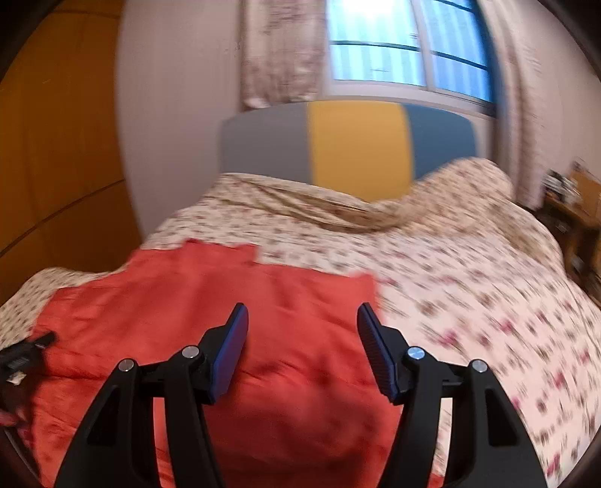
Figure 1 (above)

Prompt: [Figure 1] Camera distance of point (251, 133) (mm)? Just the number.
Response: 806

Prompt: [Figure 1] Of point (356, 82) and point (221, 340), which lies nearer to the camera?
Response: point (221, 340)

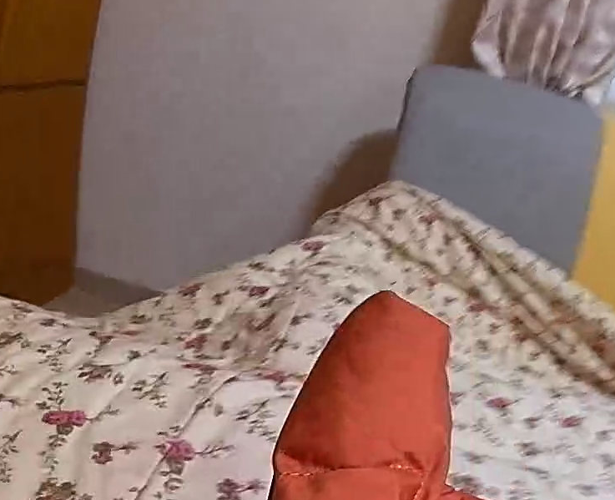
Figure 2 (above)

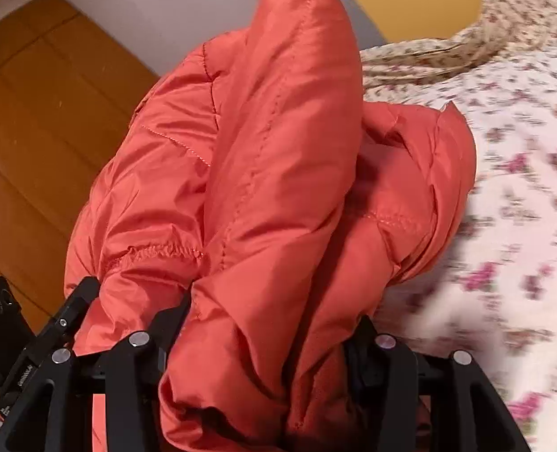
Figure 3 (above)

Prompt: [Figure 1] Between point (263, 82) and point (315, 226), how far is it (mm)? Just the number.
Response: 715

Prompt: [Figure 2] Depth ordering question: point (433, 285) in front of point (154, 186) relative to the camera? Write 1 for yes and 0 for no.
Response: 1

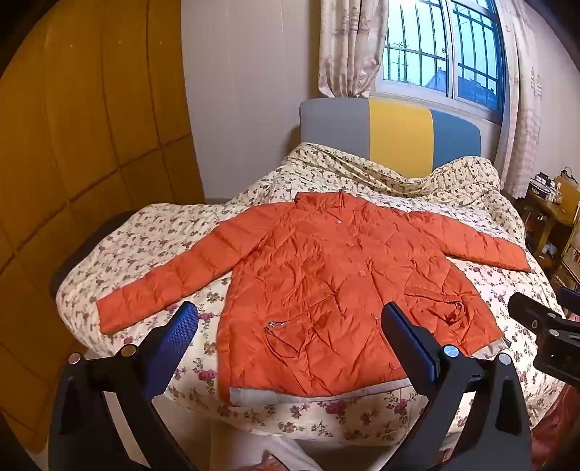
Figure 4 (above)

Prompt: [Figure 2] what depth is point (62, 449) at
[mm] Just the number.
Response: 279

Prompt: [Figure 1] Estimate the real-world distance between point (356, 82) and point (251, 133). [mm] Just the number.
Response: 643

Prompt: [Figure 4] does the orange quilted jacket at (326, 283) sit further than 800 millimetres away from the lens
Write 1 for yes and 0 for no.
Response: 0

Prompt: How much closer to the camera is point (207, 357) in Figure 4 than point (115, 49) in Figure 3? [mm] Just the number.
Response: 1012

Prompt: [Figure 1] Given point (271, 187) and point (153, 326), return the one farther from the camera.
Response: point (271, 187)

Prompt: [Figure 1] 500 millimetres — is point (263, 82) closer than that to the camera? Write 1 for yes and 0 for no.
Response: 0

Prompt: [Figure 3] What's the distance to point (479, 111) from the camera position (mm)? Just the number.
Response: 348

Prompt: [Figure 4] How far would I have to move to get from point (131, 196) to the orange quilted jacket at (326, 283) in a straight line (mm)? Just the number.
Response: 1252

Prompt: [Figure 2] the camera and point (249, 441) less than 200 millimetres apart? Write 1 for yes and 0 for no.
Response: 0

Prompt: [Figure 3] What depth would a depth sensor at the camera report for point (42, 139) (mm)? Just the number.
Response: 989

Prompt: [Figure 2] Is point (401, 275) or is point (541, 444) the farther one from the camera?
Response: point (401, 275)

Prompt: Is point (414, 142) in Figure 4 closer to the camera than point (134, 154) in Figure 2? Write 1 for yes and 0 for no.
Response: 1

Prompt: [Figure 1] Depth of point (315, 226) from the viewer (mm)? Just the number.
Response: 822

